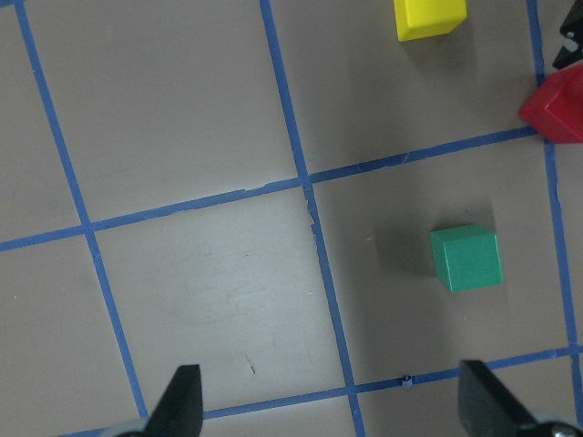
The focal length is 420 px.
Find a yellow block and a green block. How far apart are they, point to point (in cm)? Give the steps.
Yellow block: at (422, 18), depth ≈ 35.3 cm
Green block: at (466, 252), depth ≈ 38.6 cm
Offset in the image plane ≈ 20.5 cm
Depth offset = 38.6 − 35.3 = 3.3 cm
Total distance = √(offset in the image plane² + depth offset²) = √(20.5² + 3.3²) = 20.8 cm
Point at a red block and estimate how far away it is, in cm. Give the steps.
Location: (553, 111)
Edges: (551, 76), (551, 140)
Size in pixels = 140 − 76 = 64 px
True size ≈ 5.9 cm
Distance = focal length × true size / size in pixels = 420 × 5.9 / 64 = 38.7 cm
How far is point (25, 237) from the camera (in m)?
0.46
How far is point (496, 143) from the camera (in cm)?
41.5
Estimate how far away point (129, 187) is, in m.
0.44
